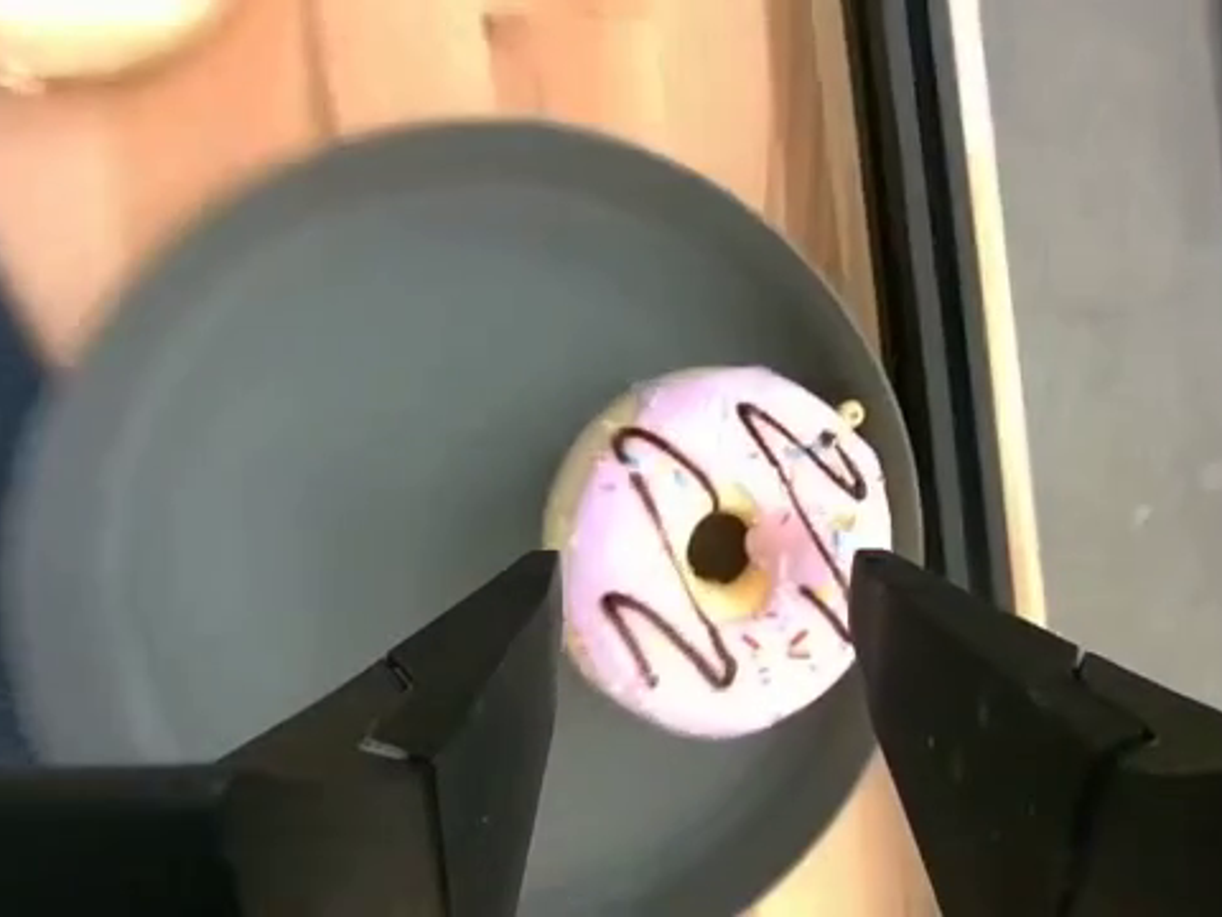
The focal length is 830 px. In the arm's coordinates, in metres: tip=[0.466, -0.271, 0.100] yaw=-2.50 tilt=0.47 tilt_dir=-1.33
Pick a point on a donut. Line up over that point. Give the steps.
Donut: at (714, 518)
Going straight down, the gripper lands at: (633, 564)
Error right in the picture ≈ 0.020 m
Error up in the picture ≈ 0.010 m
Picture right, in the arm's axes = (cos(yaw), sin(yaw)) = (cos(-2.50), sin(-2.50)) = (-0.801, -0.598)
Picture up, in the arm's axes = (-sin(yaw), cos(yaw)) = (0.598, -0.801)
Move = error right × picture right + error up × picture up = 0.020 × (-0.801, -0.598) + 0.010 × (0.598, -0.801) = (-0.010, -0.020) m
Goal = tip + move = (0.466, -0.271) + (-0.010, -0.020) = (0.456, -0.291) m
Length of the move = √((-0.010)² + (-0.020)²) = 0.022 m
Already lined up (within 0.02 m)? 0.022 ≥ 0.02, so no
